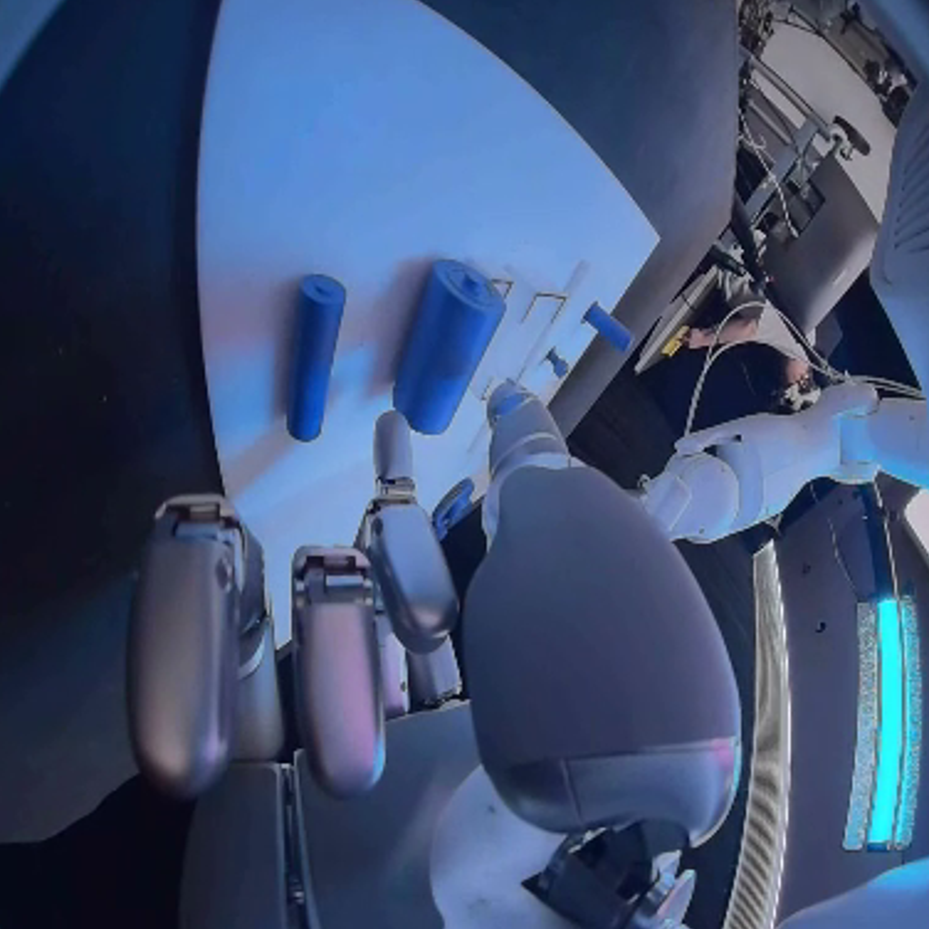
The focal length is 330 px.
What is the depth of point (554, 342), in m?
0.249
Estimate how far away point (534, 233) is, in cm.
14.3
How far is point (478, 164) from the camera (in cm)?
9.4
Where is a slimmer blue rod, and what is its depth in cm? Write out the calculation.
Position in the image: (315, 357)
Edge pixels: (305, 441), (323, 274)
Size in the image = √((323 - 305)² + (441 - 274)²) = 168 px
Actual size ≈ 4.9 cm
Distance from the camera = focal length × actual size / size in the image = 330 × 4.9 / 168 = 9.6 cm
